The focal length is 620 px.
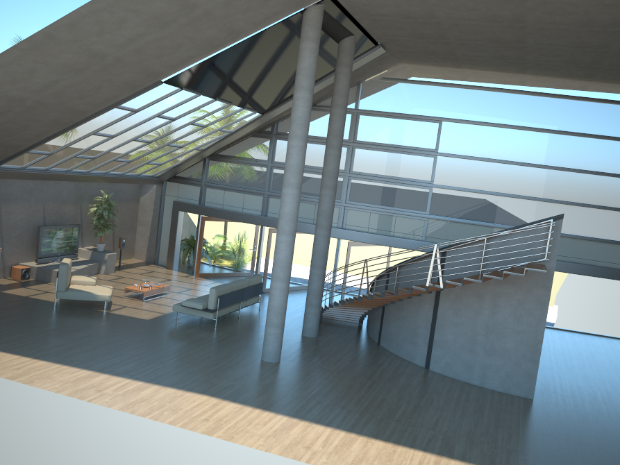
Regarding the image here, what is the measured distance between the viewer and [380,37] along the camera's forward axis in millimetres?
14391

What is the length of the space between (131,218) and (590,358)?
14932 millimetres

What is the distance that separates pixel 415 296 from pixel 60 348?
703 centimetres

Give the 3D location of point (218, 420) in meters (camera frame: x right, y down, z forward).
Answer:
(-1.35, 2.79, 9.15)

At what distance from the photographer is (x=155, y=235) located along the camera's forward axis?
69.7ft

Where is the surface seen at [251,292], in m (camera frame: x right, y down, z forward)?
(-1.48, 1.53, 15.75)

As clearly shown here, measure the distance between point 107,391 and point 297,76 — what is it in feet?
21.3

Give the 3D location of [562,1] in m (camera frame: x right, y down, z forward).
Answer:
(4.17, -3.81, 10.05)

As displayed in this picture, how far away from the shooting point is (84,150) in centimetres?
1513

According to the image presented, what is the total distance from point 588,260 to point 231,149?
11.0 m

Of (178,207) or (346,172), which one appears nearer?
(346,172)

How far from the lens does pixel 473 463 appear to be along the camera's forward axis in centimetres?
874

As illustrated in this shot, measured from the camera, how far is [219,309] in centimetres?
1415

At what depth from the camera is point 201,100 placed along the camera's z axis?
14.5 m

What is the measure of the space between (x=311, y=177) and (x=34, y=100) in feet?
28.3

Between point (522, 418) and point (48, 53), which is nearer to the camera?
point (48, 53)

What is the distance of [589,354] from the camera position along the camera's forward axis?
52.2 feet

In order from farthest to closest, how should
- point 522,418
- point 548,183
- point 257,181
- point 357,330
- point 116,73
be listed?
point 257,181, point 548,183, point 357,330, point 116,73, point 522,418

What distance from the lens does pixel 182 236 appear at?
74.4 feet

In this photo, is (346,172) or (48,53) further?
(346,172)

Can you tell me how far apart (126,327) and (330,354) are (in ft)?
14.5

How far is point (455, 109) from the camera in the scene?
670 inches

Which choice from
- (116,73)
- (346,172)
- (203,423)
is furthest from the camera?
(346,172)
